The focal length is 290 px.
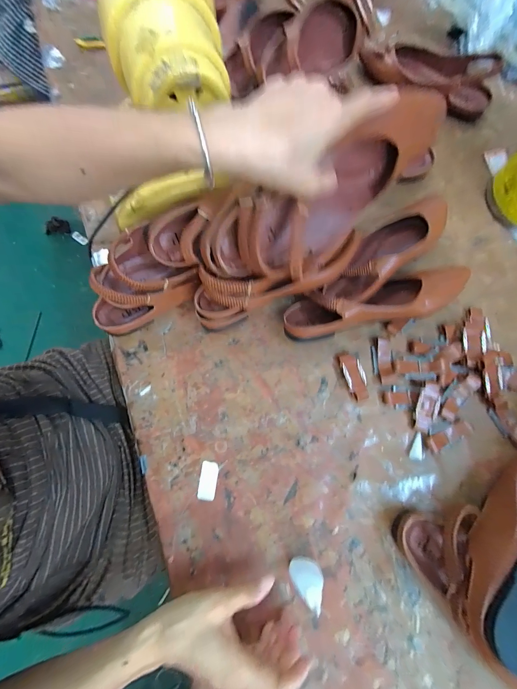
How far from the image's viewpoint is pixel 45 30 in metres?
0.531

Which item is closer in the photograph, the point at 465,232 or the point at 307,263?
the point at 307,263

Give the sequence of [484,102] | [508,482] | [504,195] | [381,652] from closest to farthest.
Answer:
1. [381,652]
2. [508,482]
3. [504,195]
4. [484,102]

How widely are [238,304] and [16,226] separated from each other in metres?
1.357

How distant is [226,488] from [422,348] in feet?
1.030

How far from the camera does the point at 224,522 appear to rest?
341mm

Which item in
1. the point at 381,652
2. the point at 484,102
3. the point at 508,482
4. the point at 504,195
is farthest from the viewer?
the point at 484,102

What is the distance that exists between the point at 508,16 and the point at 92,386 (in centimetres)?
89.4

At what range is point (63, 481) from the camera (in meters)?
0.336

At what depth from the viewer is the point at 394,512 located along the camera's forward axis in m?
0.349

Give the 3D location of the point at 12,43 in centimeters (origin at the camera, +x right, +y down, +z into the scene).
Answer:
(-57.9, -71.0, 67.7)

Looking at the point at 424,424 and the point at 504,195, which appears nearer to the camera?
the point at 424,424

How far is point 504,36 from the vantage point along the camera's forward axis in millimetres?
490

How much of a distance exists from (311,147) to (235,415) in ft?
0.978

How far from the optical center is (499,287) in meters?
0.423

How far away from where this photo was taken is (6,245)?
1173 millimetres

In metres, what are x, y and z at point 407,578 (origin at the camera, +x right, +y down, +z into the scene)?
(0.170, 0.268, 0.329)

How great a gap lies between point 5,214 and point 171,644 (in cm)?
152.5

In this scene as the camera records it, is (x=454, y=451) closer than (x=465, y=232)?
Yes

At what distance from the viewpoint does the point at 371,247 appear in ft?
1.387

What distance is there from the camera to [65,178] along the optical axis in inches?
9.40

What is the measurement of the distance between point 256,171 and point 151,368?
0.275 m

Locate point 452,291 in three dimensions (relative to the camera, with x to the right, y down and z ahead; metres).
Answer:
(0.236, -0.065, 0.350)
